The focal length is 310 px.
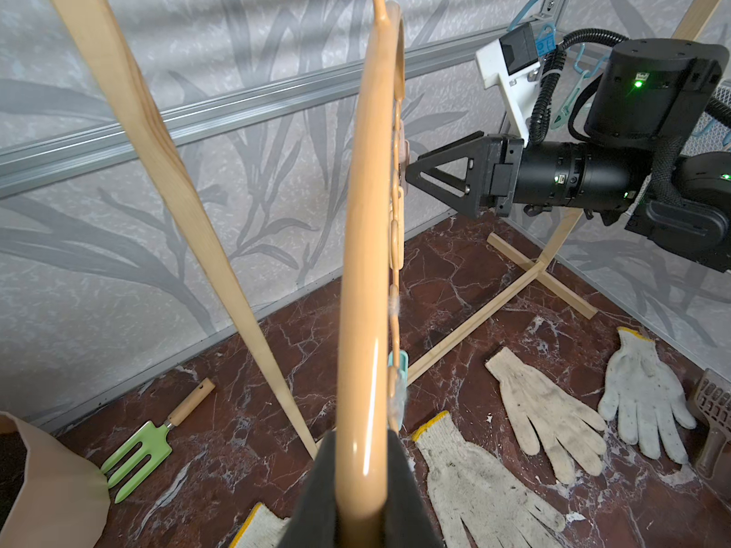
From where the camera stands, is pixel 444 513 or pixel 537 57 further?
pixel 444 513

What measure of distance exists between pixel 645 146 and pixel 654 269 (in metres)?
0.578

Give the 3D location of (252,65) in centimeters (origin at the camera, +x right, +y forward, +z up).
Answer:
(-14.4, 38.8, 24.9)

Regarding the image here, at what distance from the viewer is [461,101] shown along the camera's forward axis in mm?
655

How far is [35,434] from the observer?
1.177 feet

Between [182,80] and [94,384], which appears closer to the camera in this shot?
[182,80]

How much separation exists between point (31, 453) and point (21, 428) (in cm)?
3.2

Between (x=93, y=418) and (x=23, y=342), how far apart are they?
0.554 feet

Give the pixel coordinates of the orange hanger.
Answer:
(364,236)

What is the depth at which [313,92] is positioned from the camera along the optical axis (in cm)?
42.6

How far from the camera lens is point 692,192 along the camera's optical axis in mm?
237

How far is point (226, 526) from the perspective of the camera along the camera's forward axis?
0.438 metres

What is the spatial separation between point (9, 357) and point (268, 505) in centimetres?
41.6

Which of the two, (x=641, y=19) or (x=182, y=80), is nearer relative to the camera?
(x=182, y=80)

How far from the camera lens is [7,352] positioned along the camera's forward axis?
0.422 m

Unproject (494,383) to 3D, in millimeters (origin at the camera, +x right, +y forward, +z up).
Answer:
(237, 571, -190)

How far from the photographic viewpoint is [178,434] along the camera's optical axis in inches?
19.94

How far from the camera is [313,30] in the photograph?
15.93 inches
